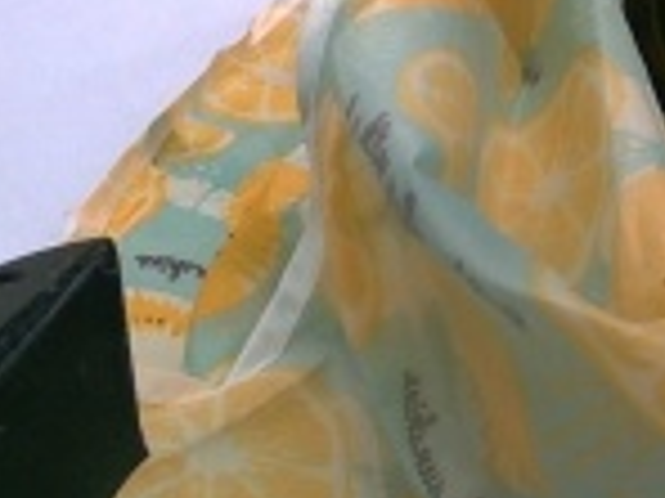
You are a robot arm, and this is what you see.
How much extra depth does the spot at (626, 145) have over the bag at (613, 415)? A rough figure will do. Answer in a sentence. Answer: The spot at (626, 145) is farther by 4 cm.
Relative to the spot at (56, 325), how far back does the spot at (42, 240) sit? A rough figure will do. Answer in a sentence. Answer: The gap is 16 cm.
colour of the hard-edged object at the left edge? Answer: black, or very dark
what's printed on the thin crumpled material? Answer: It has a fruit print with citrus slices and some dark cursive-style lettering.
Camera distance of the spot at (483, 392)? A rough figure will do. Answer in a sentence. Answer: That's 12 cm.
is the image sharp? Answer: No, it's soft and blurry, so fine details like the small lettering are hard to read.
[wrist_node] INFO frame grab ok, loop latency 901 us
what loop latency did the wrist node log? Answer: 901 us
